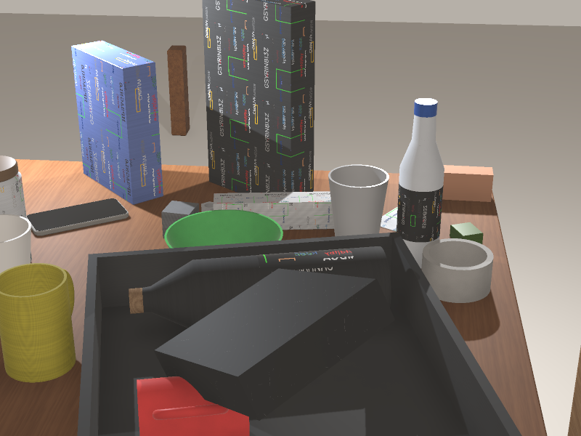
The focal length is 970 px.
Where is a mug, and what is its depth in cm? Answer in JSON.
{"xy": [36, 322], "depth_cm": 106.1}
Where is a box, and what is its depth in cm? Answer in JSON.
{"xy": [118, 120], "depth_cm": 149.6}
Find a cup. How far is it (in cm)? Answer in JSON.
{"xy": [357, 201], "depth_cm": 133.8}
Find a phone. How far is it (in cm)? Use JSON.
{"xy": [76, 216], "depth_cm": 147.5}
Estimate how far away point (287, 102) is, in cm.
143.6
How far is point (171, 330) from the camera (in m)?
1.185
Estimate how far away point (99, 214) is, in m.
1.485
